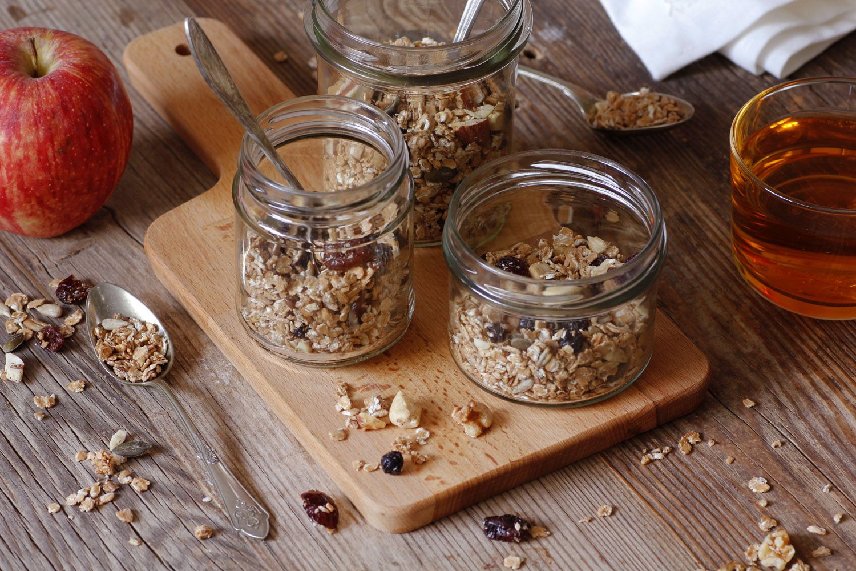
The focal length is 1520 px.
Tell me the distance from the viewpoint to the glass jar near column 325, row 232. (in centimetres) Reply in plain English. It's 57.7 centimetres away.
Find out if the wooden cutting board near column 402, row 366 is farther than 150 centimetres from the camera Nope.
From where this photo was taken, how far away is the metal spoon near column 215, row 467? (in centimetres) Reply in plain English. The camera is 58.9 centimetres from the metal spoon near column 215, row 467.
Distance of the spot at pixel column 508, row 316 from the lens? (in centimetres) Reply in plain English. The camera is 57.3 centimetres from the spot at pixel column 508, row 316.
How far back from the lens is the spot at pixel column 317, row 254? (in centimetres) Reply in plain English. Roughly 58.1 centimetres from the viewpoint.
